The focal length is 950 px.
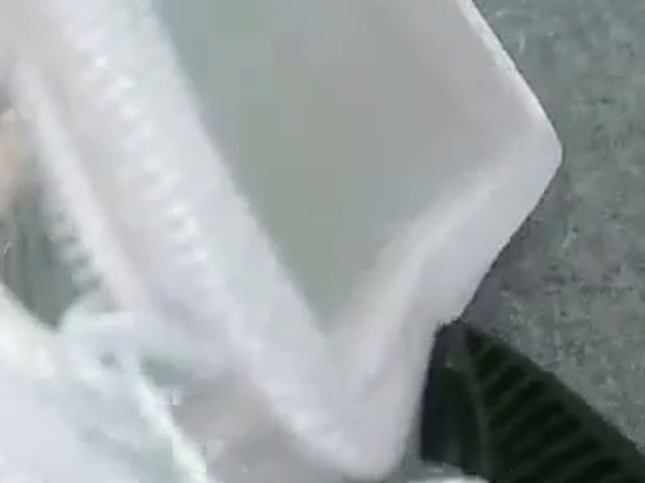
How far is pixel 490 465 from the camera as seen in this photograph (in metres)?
0.082

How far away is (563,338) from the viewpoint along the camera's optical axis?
0.268 m

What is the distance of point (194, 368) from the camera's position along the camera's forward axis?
0.074m

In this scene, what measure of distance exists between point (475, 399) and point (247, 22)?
113 mm

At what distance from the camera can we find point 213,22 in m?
0.183

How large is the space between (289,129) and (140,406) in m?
0.115

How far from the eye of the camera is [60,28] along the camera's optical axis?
0.240 ft

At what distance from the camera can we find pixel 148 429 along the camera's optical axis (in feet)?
0.235

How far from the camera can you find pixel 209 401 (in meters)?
0.075

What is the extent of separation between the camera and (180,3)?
7.14 inches

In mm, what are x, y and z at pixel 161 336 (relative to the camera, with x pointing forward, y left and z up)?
(73, 12, -7)

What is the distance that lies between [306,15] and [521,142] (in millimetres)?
52

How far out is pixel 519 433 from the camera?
0.085 m

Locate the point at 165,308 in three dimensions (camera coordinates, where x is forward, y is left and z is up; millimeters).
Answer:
(73, 12, -5)

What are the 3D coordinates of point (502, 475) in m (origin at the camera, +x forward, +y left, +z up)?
(0.081, -0.015, -0.020)

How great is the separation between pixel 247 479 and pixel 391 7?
14.2cm

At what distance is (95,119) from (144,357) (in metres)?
0.018
